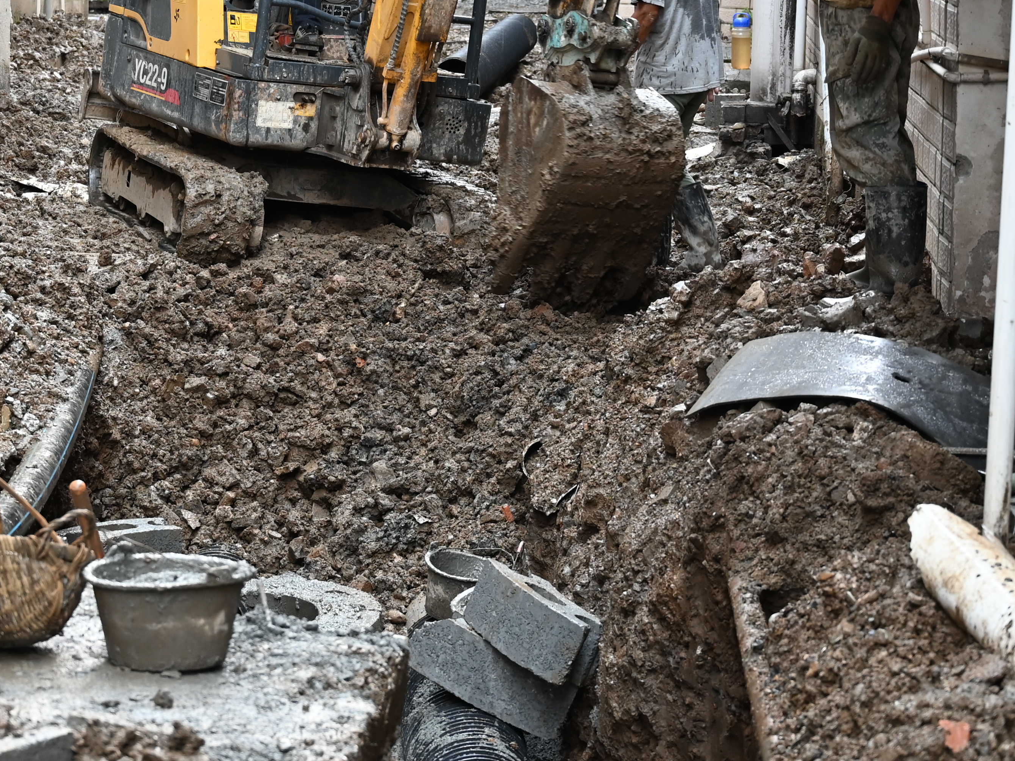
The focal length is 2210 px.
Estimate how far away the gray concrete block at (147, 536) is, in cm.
620.3
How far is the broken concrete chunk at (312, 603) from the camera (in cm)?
606.6
